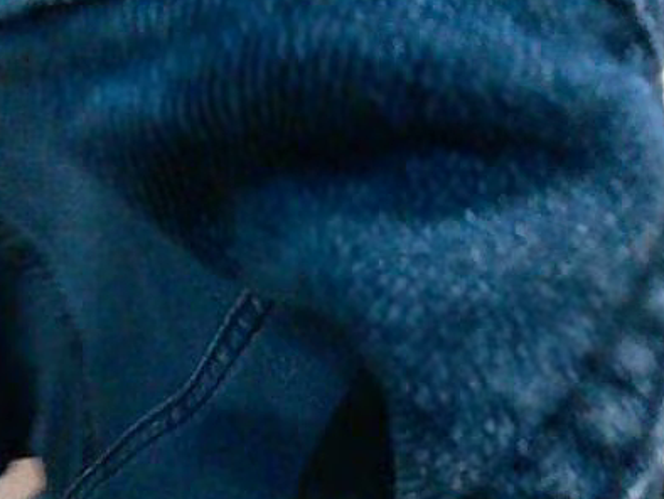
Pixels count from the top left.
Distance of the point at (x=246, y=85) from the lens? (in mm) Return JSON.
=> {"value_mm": 54}
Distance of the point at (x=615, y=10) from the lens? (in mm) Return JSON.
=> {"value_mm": 58}
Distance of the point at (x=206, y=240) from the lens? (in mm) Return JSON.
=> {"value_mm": 63}
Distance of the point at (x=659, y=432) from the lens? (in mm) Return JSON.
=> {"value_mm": 59}
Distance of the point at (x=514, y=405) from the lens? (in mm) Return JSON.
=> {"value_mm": 53}
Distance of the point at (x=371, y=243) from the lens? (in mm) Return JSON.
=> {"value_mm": 54}
